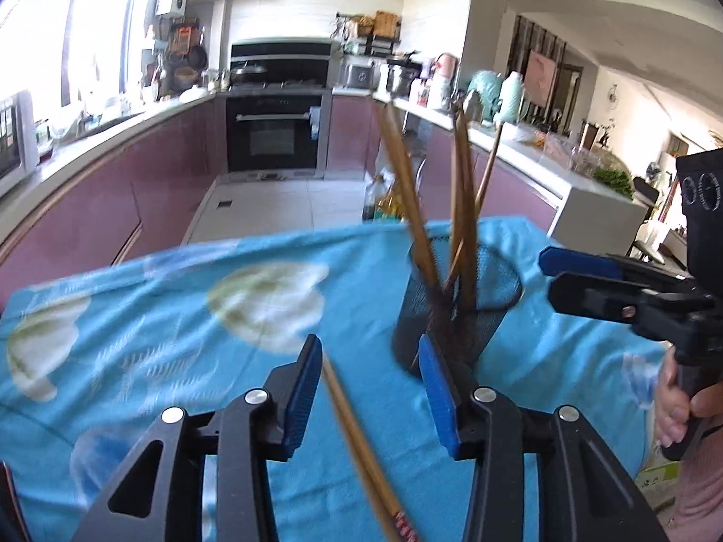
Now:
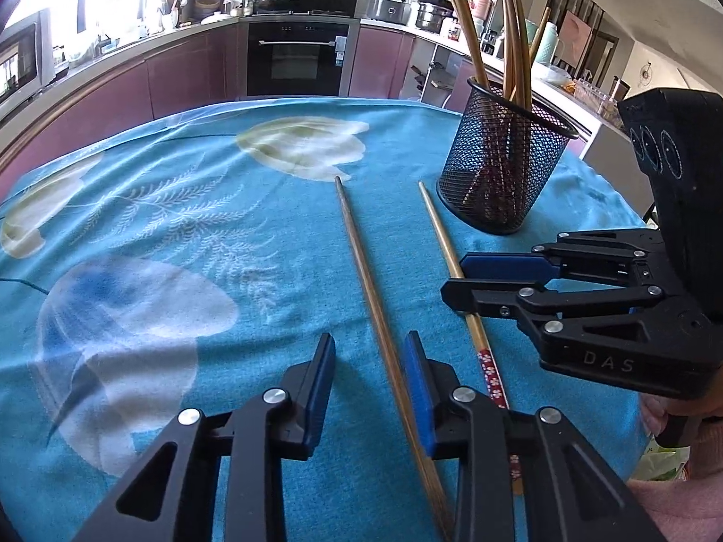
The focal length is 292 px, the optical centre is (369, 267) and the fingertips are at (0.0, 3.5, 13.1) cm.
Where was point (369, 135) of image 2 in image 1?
[328, 282]
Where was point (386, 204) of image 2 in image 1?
[343, 376]
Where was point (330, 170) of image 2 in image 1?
[291, 339]
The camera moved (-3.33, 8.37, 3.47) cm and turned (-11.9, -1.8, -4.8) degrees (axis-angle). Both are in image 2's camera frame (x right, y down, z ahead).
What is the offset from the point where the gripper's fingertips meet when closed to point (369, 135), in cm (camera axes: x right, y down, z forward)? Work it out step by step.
Match in image 1: (328, 282)
Lens distortion: too large to triangulate
Depth ~ 27.4 cm
Right of the camera ~ 0.0 cm
Down from the camera ~ -13.3 cm
From the fingertips = (right, down, depth) - fingertips = (0.0, -13.3, 27.4) - (0.0, 3.5, 13.1) = (0.0, -16.8, 14.3) cm
If I closed now, would that point be between the fingertips? no
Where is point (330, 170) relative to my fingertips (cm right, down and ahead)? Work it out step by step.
Match in image 1: (291, 339)
Lens distortion: too large to triangulate
Depth ~ 22.2 cm
Right of the camera ~ -3.1 cm
Down from the camera ~ -7.7 cm
From the fingertips = (right, down, depth) - fingertips = (-3.1, -7.7, 22.2) - (0.0, 3.5, 13.1) = (-3.1, -11.2, 9.1) cm
If I closed now, would that point be between the fingertips? no
